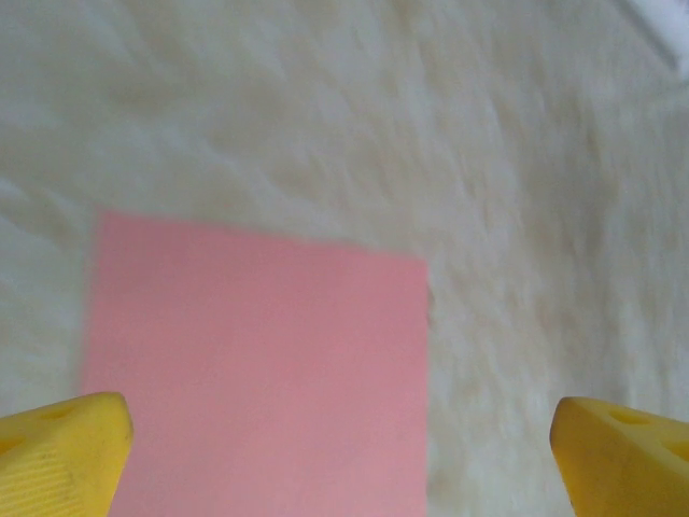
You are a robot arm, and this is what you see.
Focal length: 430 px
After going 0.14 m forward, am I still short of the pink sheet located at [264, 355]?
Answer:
No
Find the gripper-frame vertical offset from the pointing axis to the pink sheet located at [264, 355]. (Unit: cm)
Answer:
Down by 6.4 cm
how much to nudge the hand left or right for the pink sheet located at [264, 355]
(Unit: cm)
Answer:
Left by 3.8 cm
